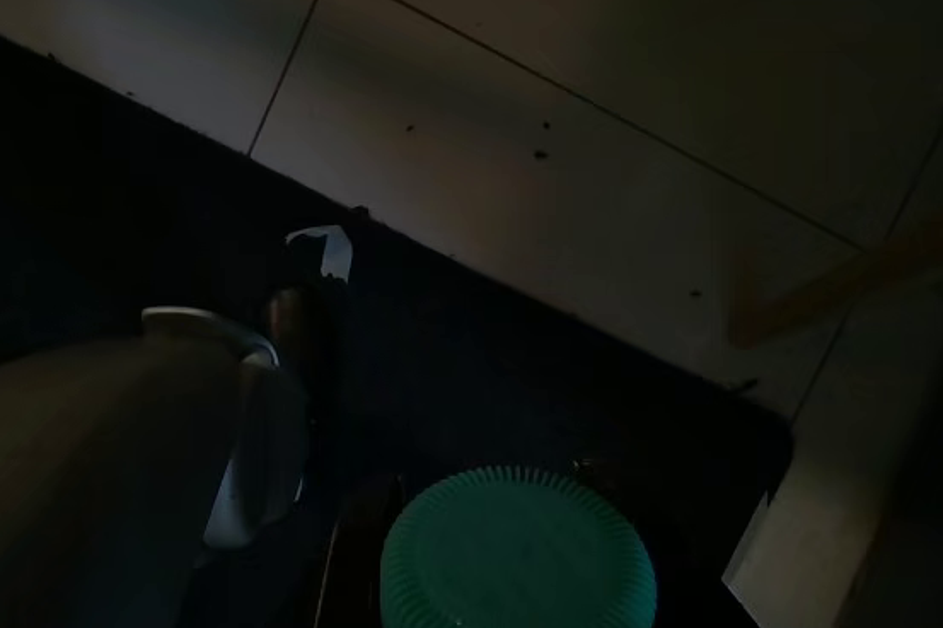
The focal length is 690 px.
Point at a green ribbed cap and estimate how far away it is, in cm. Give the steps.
Location: (519, 589)
Edges: (382, 614), (653, 614)
Size in the image = 653 - 382 = 271 px
True size ~ 2.5 cm
Distance = focal length * true size / size in the image = 690 * 2.5 / 271 = 6.4 cm
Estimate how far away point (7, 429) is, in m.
0.141
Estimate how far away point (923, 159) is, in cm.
62.3
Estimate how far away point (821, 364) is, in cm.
63.7
